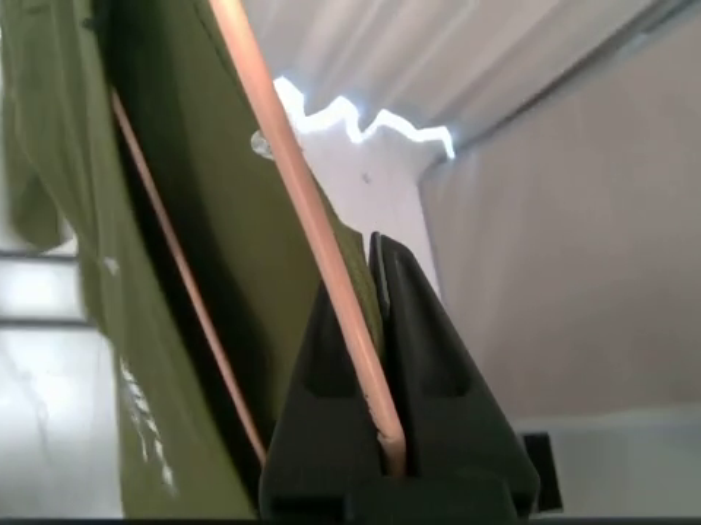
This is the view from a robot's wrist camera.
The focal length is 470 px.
Operator: For this photo, is the spot at pixel column 669, row 110 or the spot at pixel column 546, row 331 closer to the camera?
(A) the spot at pixel column 669, row 110
(B) the spot at pixel column 546, row 331
Robot: (A) the spot at pixel column 669, row 110
Operator: For this photo, is the spot at pixel column 520, row 391 or the spot at pixel column 622, row 299 closer to the camera?
(A) the spot at pixel column 520, row 391
(B) the spot at pixel column 622, row 299
Robot: (B) the spot at pixel column 622, row 299
Operator: For this photo, is the spot at pixel column 532, row 416 or the spot at pixel column 24, row 490 closer to the camera?
(A) the spot at pixel column 24, row 490
(B) the spot at pixel column 532, row 416
Robot: (A) the spot at pixel column 24, row 490
